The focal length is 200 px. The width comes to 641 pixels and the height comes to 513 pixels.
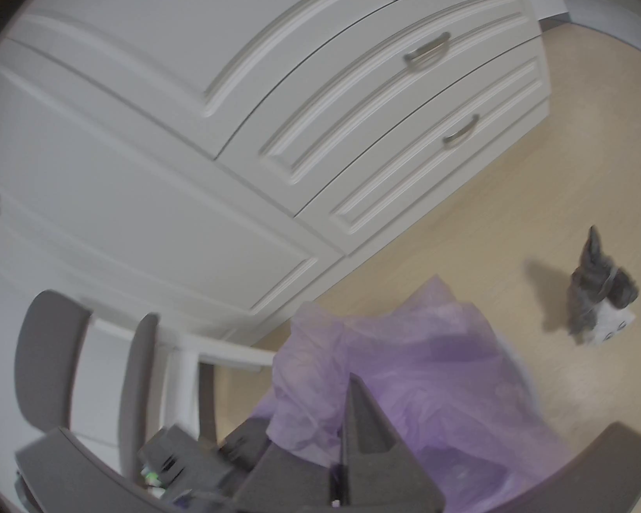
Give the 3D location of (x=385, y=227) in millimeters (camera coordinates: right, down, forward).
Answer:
(165, -76, 497)

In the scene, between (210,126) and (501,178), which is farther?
(501,178)

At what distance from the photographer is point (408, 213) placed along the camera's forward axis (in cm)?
48.2

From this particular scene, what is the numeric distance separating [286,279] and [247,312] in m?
0.186

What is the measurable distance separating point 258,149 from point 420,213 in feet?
1.358

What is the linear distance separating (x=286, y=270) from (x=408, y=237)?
33.4 centimetres

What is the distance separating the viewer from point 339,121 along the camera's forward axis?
30.3 centimetres

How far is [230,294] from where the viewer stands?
53.0cm

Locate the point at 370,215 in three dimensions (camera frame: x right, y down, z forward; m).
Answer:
(0.116, -0.095, 0.456)

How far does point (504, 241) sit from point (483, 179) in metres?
0.198

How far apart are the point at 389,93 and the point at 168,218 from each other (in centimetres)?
46.1

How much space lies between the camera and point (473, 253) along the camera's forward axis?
0.373m

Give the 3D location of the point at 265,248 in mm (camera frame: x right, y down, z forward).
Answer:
(-125, -18, 454)

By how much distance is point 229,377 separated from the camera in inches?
31.75

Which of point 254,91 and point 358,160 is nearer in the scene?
point 254,91

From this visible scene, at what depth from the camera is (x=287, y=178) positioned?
0.356 m

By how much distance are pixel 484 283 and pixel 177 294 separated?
741 mm

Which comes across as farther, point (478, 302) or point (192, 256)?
point (192, 256)

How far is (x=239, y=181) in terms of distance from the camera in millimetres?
337

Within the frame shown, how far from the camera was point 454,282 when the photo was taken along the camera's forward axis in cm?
37.7

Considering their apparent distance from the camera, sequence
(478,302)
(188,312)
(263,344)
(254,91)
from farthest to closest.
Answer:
1. (263,344)
2. (188,312)
3. (478,302)
4. (254,91)

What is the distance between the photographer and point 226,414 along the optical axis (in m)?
0.704

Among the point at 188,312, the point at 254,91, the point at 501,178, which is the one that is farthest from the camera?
the point at 188,312
